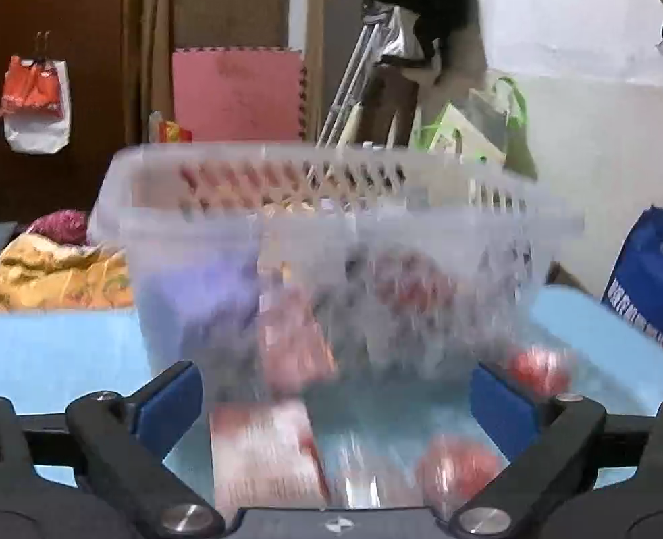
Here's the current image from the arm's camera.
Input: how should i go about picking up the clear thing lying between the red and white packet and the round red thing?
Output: close the gripper on it gently and avoid bumping the items on either side.
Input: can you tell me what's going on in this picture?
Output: a gripper with blue pads is in front of a whitish plastic basket with assorted items in and around it, on a light blue surface in a cluttered room.
Input: Of the two, the light blue table near column 51, row 350 and the point at column 15, row 400, which one is farther back? Use a full sentence.
Output: Between the light blue table near column 51, row 350 and the point at column 15, row 400, the object deeper in the scene is the light blue table near column 51, row 350.
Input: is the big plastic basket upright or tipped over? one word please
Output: upright
